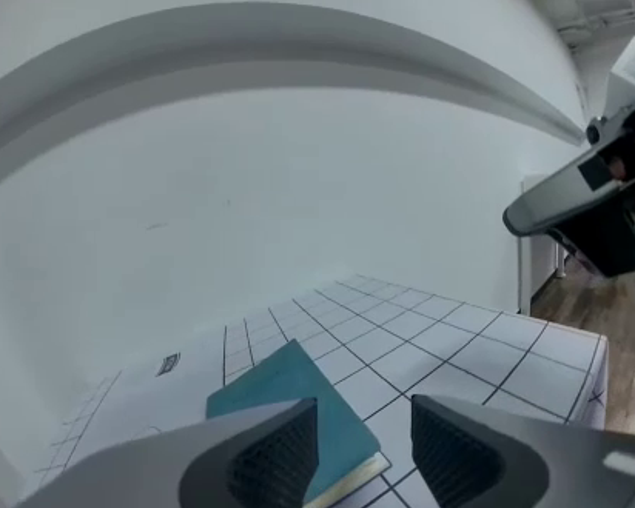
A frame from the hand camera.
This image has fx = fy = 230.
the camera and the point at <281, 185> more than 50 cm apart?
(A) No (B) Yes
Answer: (B) Yes
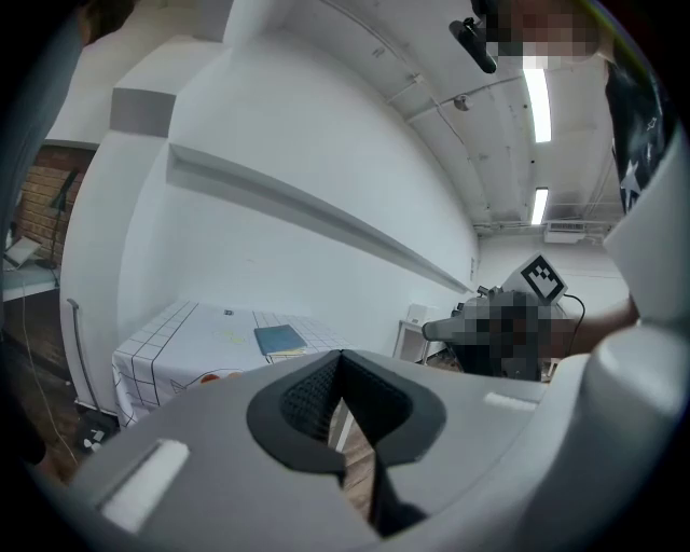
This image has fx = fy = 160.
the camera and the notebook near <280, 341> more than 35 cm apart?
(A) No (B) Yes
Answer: (B) Yes
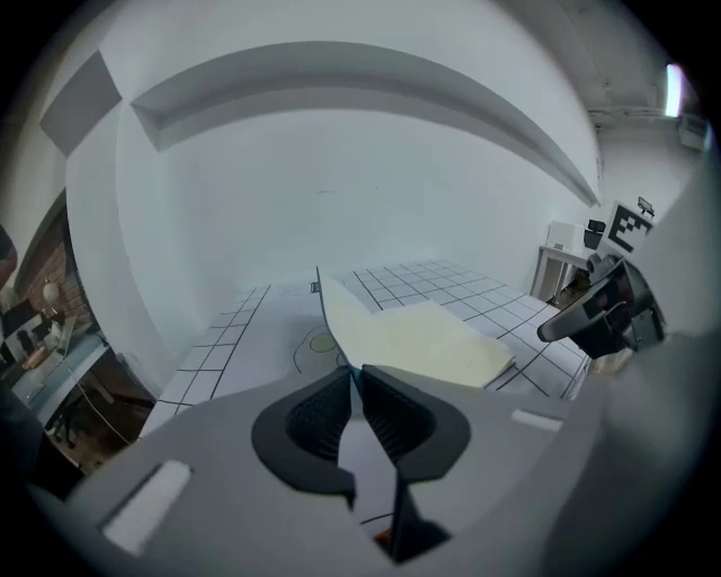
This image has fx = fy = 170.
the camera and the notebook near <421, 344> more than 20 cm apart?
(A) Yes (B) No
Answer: (A) Yes
